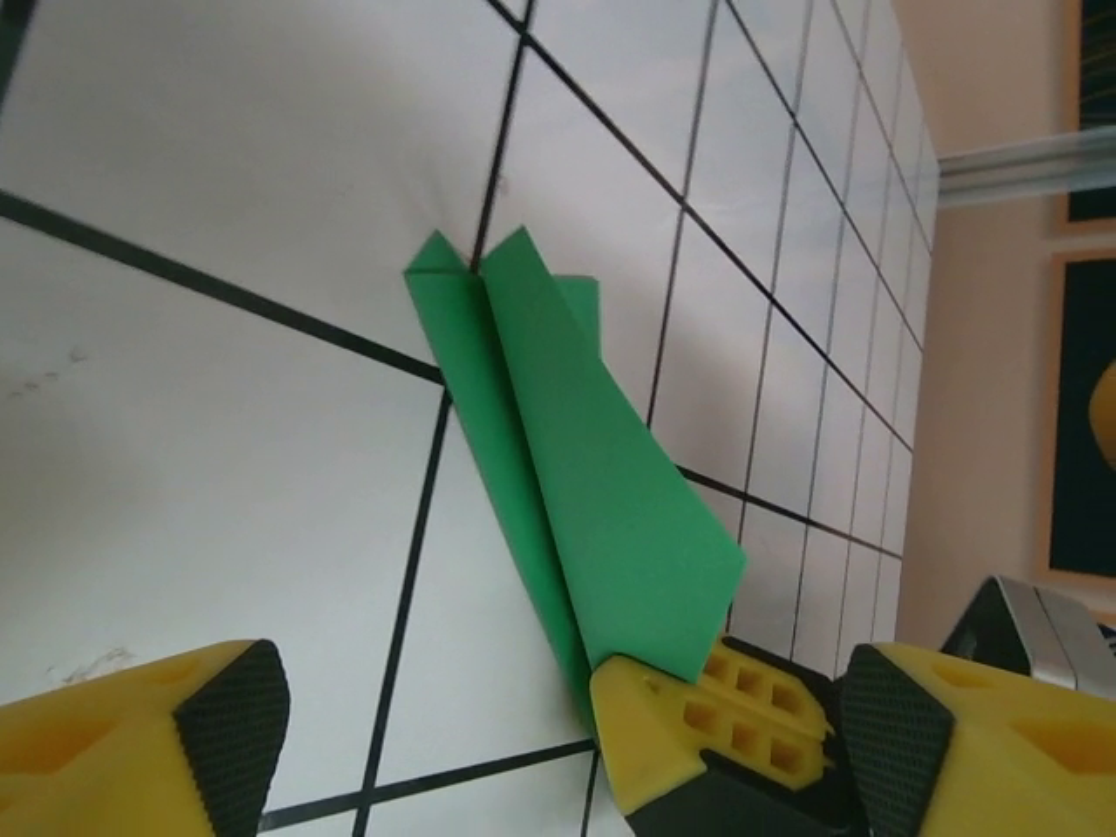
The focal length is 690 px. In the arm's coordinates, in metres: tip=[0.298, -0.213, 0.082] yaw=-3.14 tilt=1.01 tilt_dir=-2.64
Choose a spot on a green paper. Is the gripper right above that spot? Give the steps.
Green paper: at (653, 567)
Where the gripper would land: (265, 585)
Gap right in the picture ~ 0.085 m
Gap up in the picture ~ -0.007 m (as if seen from straight overhead; perspective puts the point's pixel above the landing spot)
Picture right, in the arm's axes = (cos(yaw), sin(yaw)) = (cos(-3.14), sin(-3.14)) = (-1.000, -0.002)
Picture up, in the arm's axes = (-sin(yaw), cos(yaw)) = (0.002, -1.000)
Move = gap right * picture right + gap up * picture up = 0.085 * (-1.000, -0.002) + (-0.007) * (0.002, -1.000) = (-0.085, 0.007) m
New position = tip + move = (0.298, -0.213) + (-0.085, 0.007) = (0.213, -0.206) m
Distance to move = sqrt((-0.085)**2 + 0.007**2) = 0.085 m
Lined up (within 0.02 m)? 0.085 >= 0.02, so no
